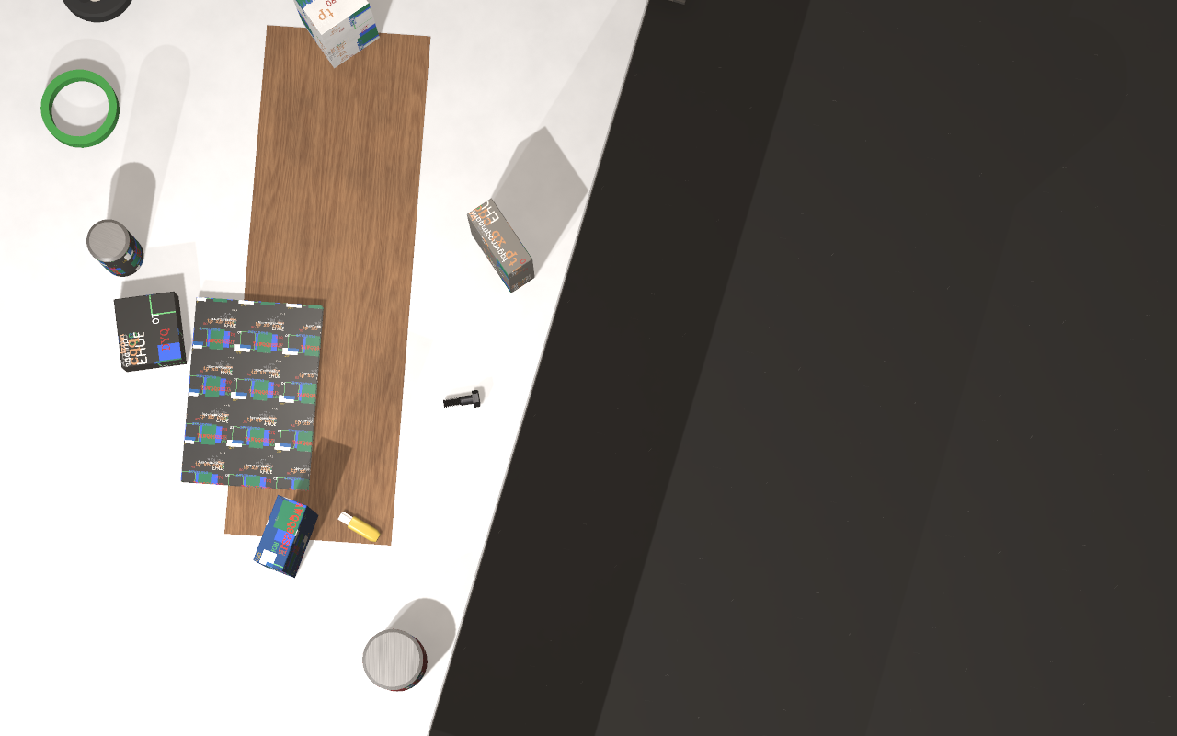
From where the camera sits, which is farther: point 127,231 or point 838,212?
point 838,212

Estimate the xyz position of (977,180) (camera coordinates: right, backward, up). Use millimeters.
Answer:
(610, -4998, 293)

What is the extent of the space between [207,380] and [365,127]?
380 mm

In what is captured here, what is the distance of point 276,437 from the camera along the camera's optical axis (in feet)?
13.113

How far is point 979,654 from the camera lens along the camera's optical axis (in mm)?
4911

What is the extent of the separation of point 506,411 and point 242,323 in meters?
0.350

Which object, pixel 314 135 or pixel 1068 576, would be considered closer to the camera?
pixel 314 135

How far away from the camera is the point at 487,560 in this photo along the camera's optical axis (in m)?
4.929

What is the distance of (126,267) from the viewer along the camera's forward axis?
397.7 cm

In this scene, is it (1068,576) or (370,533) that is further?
(1068,576)

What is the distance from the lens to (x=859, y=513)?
194.36 inches

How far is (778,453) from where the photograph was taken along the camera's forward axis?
494.8 centimetres

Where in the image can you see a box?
[501, 246]

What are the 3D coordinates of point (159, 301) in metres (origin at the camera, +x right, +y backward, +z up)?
(-0.536, -3.987, 0.083)

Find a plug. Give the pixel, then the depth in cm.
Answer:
(359, 527), 398.9 cm

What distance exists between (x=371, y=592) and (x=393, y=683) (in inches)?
6.42

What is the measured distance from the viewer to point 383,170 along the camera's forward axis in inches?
159.59

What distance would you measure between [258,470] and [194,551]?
0.427ft

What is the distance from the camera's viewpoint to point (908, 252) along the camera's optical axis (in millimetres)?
4984
